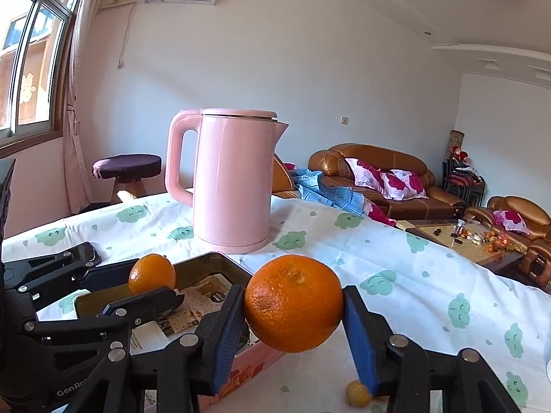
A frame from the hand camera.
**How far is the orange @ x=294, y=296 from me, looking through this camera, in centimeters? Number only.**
9.9

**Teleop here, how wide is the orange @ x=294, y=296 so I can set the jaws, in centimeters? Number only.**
4.3

